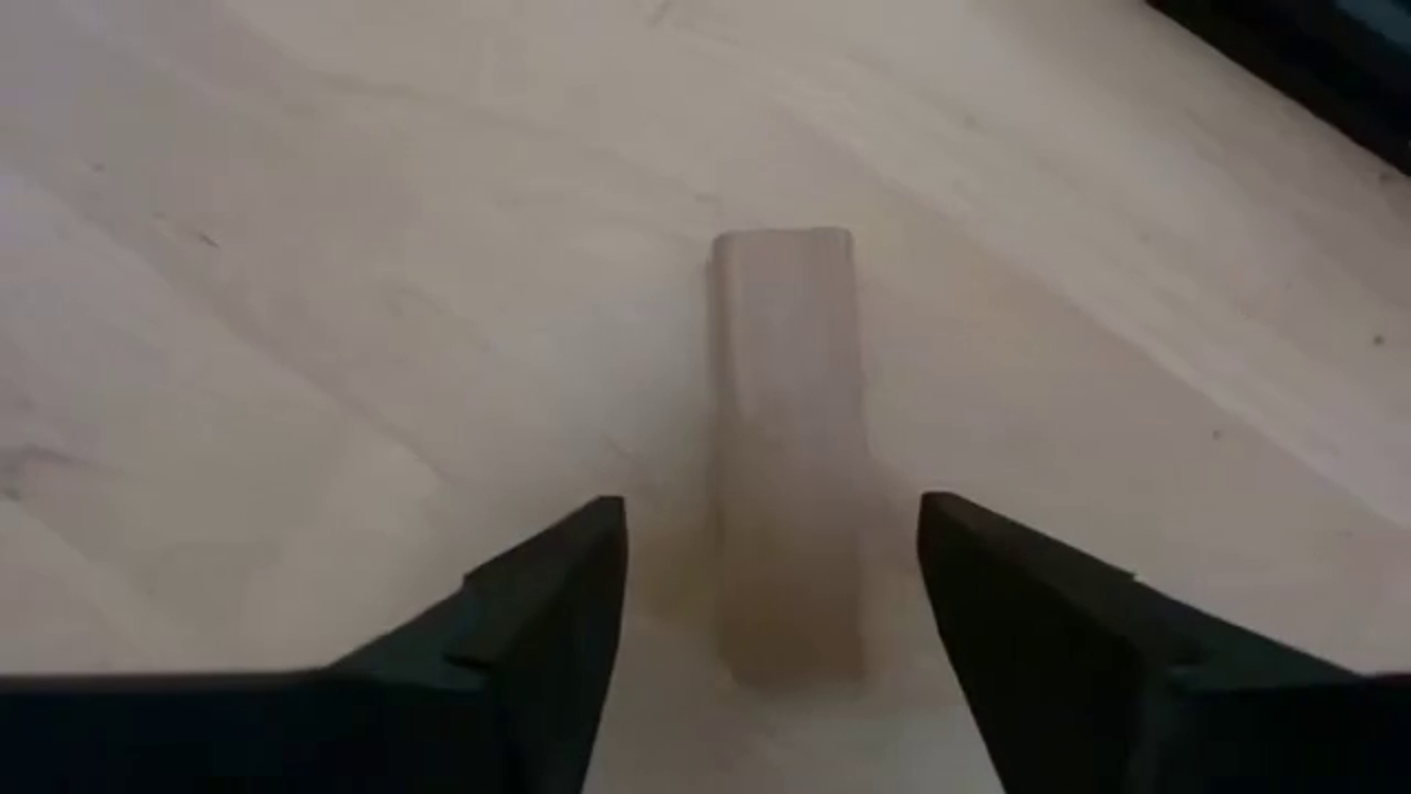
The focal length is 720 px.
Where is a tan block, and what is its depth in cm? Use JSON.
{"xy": [785, 442], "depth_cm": 13.5}
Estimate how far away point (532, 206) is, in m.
0.14
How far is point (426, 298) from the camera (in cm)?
13.6
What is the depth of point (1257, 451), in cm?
14.0
